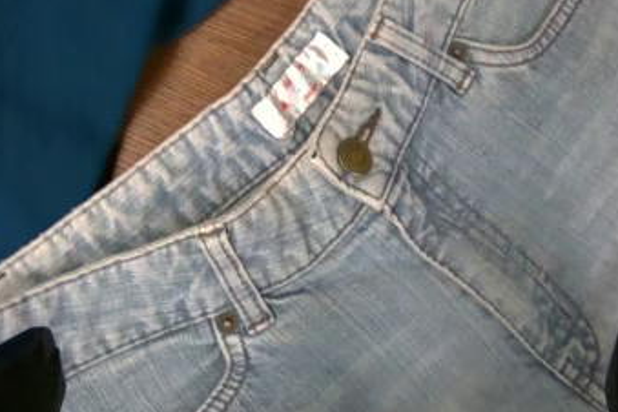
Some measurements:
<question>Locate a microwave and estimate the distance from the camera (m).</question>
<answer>There isn't a microwave in this view.</answer>
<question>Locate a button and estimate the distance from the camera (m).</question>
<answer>(354, 155), 0.27 meters</answer>
